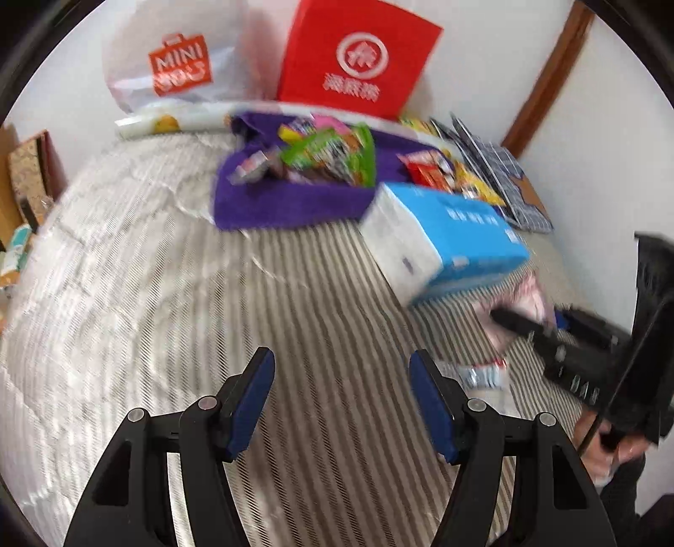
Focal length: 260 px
What depth would a depth sensor at the camera report for point (366,230)? Answer in cm. Return JSON.

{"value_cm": 22.4}

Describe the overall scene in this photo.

A striped, quilted fabric surface holds a purple cloth with colorful packets on it, next to a blue and white box. A white plastic bag and a red bag stand at the back near a white wall. Two black gripper fingers with blue pads reach in from the bottom, and another black gripper device is visible on the right near a person's hand.

Please tell me whether the striped bed at (177,303) or the purple towel at (291,206) is farther from the camera. Return JSON.

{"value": "purple towel"}

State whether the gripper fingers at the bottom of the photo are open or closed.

Open

